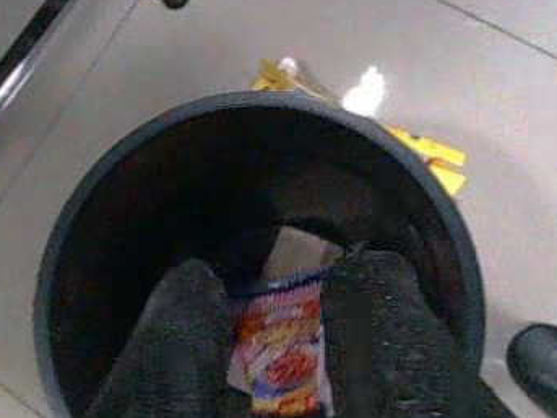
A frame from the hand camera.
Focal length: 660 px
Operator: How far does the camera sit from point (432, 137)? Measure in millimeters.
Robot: 626
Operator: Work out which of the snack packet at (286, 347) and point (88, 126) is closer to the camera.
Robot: snack packet at (286, 347)
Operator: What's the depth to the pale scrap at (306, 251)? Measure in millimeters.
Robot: 589
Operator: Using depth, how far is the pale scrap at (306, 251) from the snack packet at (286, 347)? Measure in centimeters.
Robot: 8.7
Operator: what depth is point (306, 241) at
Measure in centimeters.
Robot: 59.1
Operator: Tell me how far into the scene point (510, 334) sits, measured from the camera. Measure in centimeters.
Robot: 58.3
